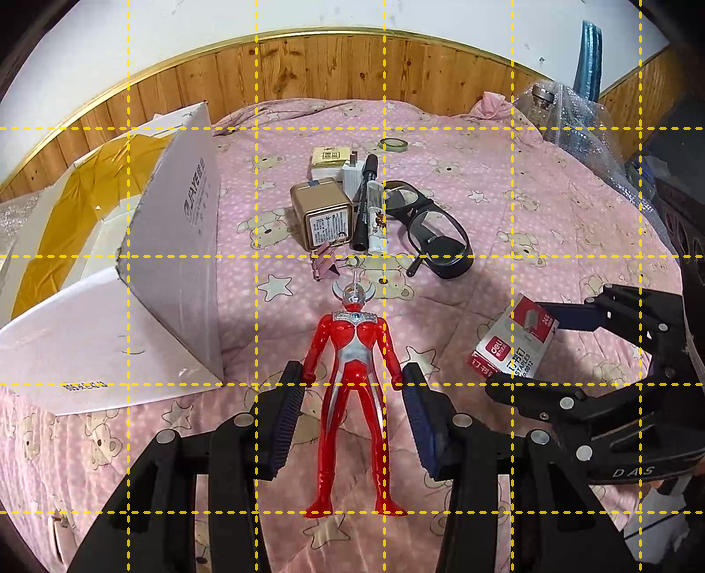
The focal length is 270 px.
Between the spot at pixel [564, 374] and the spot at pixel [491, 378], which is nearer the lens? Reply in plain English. Closer: the spot at pixel [491, 378]
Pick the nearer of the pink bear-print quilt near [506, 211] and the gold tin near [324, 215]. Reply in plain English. The gold tin, by the look of it.
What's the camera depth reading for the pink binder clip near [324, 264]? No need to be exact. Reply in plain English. Somewhere near 23 centimetres.
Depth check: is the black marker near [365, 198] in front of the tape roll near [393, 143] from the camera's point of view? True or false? true
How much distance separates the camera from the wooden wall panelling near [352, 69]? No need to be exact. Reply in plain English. 43 centimetres from the camera.
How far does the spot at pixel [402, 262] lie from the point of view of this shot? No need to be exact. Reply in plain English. 24 centimetres or so.
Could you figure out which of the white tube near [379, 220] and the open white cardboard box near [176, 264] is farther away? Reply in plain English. Farther: the white tube
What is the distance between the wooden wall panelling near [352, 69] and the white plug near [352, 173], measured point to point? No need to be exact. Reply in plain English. About 40 centimetres apart.
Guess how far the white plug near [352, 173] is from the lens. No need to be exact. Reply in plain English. Approximately 27 centimetres.
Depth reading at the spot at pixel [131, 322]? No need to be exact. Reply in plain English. The spot at pixel [131, 322] sits about 9 centimetres away.
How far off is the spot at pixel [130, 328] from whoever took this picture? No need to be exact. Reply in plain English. Somewhere near 9 centimetres.
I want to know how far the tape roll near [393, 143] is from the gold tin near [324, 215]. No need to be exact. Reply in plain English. About 28 centimetres apart.
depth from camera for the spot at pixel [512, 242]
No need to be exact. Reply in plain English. About 26 centimetres.
